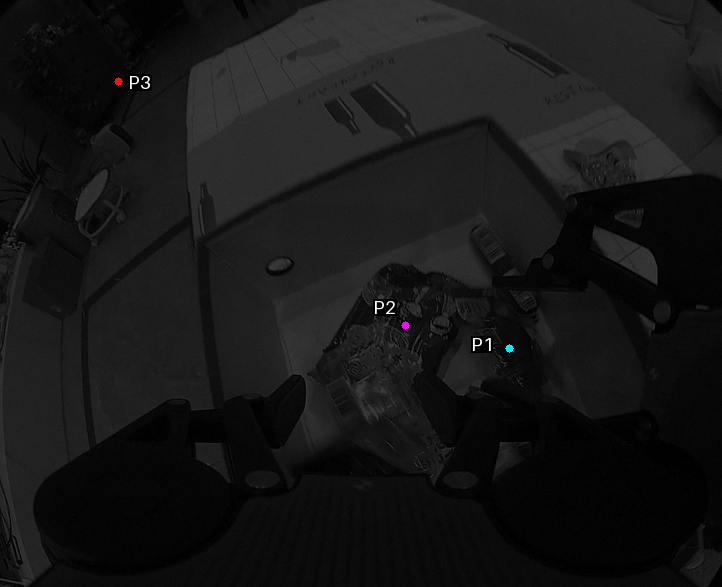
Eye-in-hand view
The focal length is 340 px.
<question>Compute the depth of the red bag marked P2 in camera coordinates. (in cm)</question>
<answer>23.2 cm.</answer>
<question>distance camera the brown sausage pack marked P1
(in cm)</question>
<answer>20.7 cm.</answer>
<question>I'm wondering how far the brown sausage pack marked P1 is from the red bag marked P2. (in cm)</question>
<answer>7.3 cm.</answer>
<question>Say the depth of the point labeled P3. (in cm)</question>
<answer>204.6 cm.</answer>
